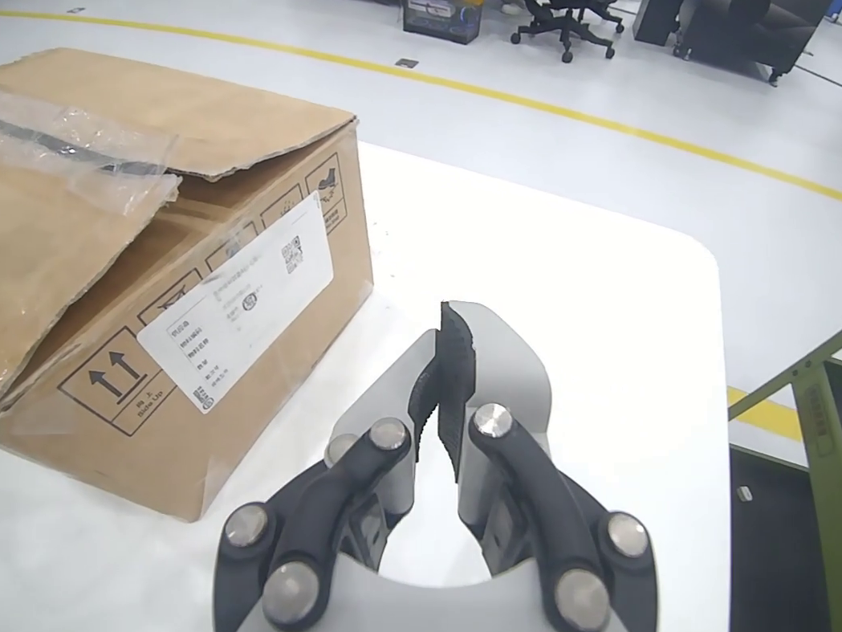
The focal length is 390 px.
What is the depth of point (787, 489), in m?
0.76
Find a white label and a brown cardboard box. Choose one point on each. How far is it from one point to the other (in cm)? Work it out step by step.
White label: pixel (212, 336), depth ≈ 20.2 cm
Brown cardboard box: pixel (72, 239), depth ≈ 15.0 cm
Offset in the image plane ≈ 4.9 cm
Depth offset = 20.2 - 15.0 = 5.2 cm
Total distance = √(offset in the image plane² + depth offset²) = √(4.9² + 5.2²) = 7.1 cm
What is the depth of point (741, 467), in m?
0.78
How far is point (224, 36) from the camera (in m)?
2.25
